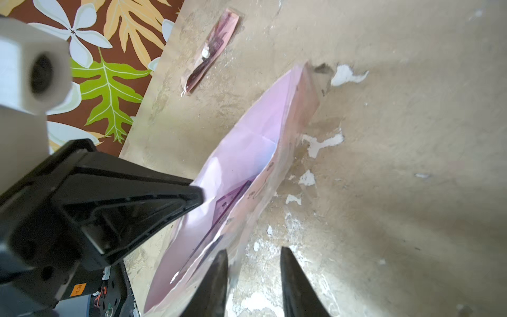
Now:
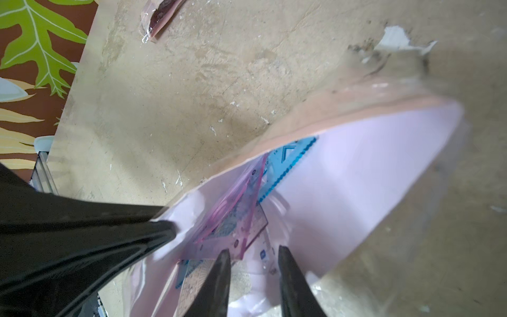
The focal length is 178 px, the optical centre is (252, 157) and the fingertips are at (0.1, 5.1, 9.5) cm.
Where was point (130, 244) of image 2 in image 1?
[177, 197]
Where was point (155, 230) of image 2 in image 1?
[192, 190]
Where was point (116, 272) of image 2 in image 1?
[164, 223]
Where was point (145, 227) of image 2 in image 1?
[187, 187]
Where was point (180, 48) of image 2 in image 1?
[206, 97]
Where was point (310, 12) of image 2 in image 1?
[290, 63]
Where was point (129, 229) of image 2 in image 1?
[178, 186]
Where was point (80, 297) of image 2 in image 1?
[142, 235]
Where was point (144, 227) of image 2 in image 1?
[186, 187]
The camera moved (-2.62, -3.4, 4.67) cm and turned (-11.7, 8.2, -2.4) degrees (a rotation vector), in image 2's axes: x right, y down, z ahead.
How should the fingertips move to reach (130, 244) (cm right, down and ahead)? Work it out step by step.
In image 1: (177, 197)
Lens distortion: small
Corrected for the turn = (177, 197) rotated by (11.7, -8.2, 2.4) degrees = (146, 158)
Parallax in y = 158 - 244 = -86 px
Pixels from centre = 158 - 157 = 1 px
Depth = (focal length × move down - pixels from centre × move ahead) / parallax = (178 × (-3.4) - 1 × 4.67) / (-86) = (-605.2 - 4.67) / (-86) = -609.87 / (-86) = 7.1 cm
Right of the camera ≈ -4.9 cm
Down from the camera ≈ 3.2 cm
From the fingertips = (right, down, depth) - fingertips = (-4.9, 3.2, 7.1) - (0.1, 5.1, 9.5) = (-5.0, -1.9, -2.4) cm
Is that point where the fingertips would close? no
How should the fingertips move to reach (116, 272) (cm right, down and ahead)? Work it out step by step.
In image 1: (164, 223)
Lens distortion: small
Corrected for the turn = (164, 223) rotated by (11.7, -8.2, 2.4) degrees = (133, 183)
Parallax in y = 183 - 272 = -89 px
Pixels from centre = 183 - 157 = 26 px
Depth = (focal length × move down - pixels from centre × move ahead) / parallax = (178 × (-3.4) - 26 × 4.67) / (-89) = (-605.2 - 121.42) / (-89) = -726.62 / (-89) = 8.2 cm
Right of the camera ≈ -6.3 cm
Down from the camera ≈ 4.9 cm
From the fingertips = (right, down, depth) - fingertips = (-6.3, 4.9, 8.2) - (0.1, 5.1, 9.5) = (-6.4, -0.2, -1.3) cm
Is that point where the fingertips would close? no
